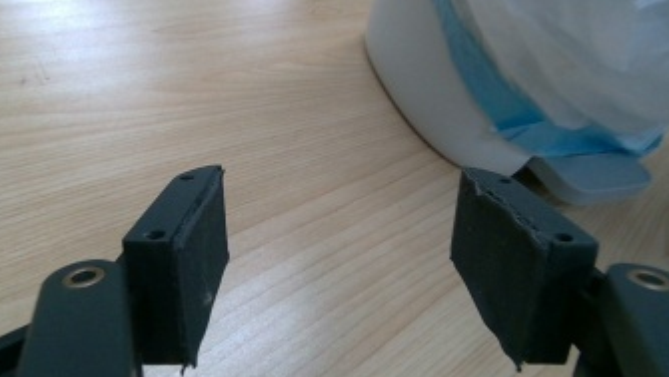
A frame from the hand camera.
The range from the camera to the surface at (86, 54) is 0.244 m.
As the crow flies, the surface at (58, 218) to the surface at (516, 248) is 0.175 m.
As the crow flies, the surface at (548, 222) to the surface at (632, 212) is 0.252 m.
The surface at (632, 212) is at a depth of 0.285 m.
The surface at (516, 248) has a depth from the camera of 0.084 m.
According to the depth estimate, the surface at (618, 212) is 0.281 m from the camera.
